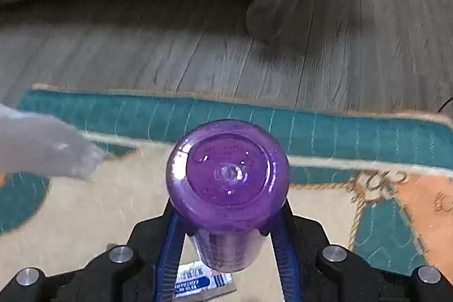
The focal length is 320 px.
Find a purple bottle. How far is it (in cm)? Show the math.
Position in the image: (227, 172)
Opposite edges: (167, 162), (272, 217)
Size in pixels = √((272 − 167)² + (217 − 162)²) = 119 px
True size ≈ 3.0 cm
Distance from the camera = focal length × true size ÷ size in pixels = 320 × 3.0 ÷ 119 = 8.1 cm
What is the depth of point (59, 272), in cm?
24.1
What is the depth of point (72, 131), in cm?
11.2
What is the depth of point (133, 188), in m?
0.276
